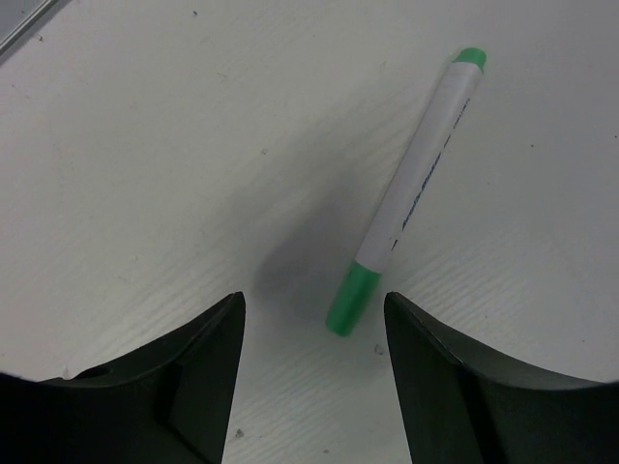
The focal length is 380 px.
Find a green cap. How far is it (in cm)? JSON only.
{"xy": [360, 284], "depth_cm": 15.8}
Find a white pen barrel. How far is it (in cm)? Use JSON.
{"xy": [460, 77], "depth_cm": 15.3}
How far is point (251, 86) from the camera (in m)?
0.155
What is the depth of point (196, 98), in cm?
15.6
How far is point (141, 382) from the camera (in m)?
0.066
